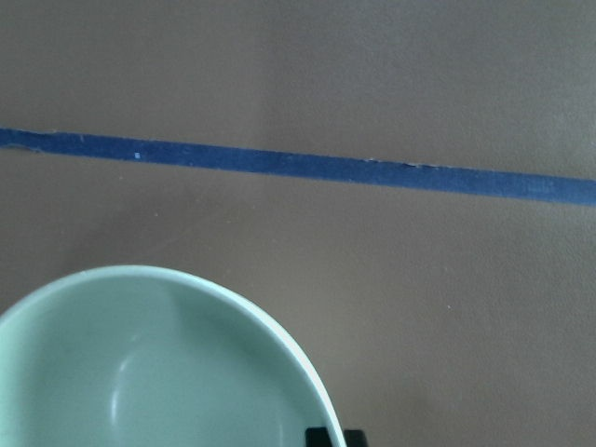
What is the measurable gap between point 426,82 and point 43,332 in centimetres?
18.1

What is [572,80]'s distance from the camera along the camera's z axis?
0.559 ft

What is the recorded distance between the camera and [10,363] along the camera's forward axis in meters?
0.163

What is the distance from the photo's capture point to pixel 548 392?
0.169 m

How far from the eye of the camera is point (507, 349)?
0.171m

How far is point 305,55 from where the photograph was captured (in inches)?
7.09

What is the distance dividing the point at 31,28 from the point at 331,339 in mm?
190

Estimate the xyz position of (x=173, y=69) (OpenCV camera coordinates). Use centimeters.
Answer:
(-5.4, -6.6, 18.5)

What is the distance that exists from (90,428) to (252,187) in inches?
4.66

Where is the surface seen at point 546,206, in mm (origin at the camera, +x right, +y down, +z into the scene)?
(99, -6, 171)

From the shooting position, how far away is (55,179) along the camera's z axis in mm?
189

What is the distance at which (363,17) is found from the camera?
178 mm

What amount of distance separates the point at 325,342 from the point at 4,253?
147 millimetres

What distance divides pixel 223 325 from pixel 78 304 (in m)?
0.055

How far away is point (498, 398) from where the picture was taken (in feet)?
0.561

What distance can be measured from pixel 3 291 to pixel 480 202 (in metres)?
0.209

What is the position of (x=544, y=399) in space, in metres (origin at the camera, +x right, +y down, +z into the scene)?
(0.097, 0.070, 0.169)

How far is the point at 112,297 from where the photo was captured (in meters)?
0.166
